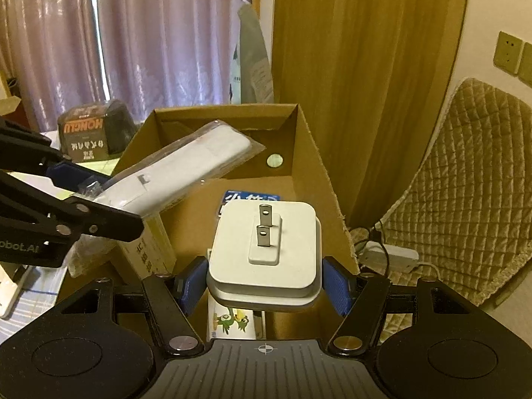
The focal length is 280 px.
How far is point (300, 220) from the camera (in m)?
0.143
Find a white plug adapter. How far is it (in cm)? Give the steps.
Position in the image: (266, 250)
Endpoints: (263, 310), (267, 201)
Size in pixels = sqrt((267 - 263)^2 + (310 - 201)^2) = 109 px
Real size ≈ 5.3 cm
Distance from the camera = focal length * real size / size in pixels = 280 * 5.3 / 109 = 13.6 cm
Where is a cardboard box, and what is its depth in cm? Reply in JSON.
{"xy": [279, 127], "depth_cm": 39.1}
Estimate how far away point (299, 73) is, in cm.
59.1
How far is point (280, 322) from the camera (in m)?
0.271
